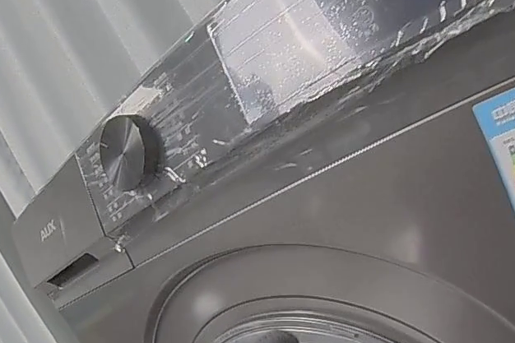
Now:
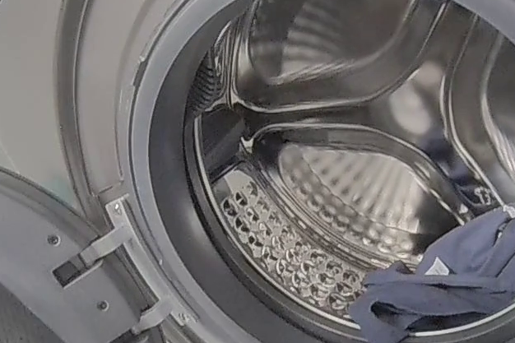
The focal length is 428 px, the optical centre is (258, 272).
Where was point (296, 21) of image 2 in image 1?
hidden
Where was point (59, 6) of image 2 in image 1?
[142, 311]
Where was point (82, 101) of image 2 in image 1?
out of view
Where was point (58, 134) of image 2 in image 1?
out of view
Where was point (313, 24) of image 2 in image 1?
hidden
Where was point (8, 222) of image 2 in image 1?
out of view
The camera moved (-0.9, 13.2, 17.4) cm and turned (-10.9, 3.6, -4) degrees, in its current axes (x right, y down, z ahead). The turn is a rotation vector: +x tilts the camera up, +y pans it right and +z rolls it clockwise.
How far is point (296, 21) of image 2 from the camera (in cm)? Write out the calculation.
Same point in image 1: hidden, so can't triangulate
Estimated depth ≈ 48.0 cm
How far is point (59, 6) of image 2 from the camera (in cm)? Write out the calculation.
Same point in image 1: (142, 311)
Lens distortion: too large to triangulate
Estimated depth ≈ 24.8 cm
